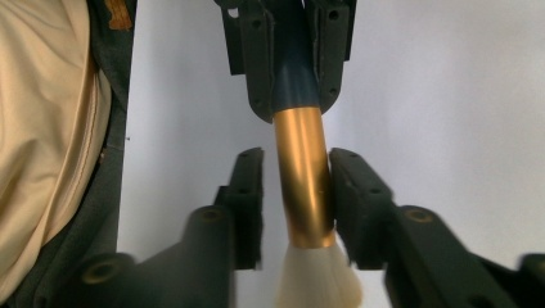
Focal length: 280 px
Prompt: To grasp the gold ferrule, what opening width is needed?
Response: 1.4 centimeters.

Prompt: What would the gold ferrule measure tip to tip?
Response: 4.6 centimeters.

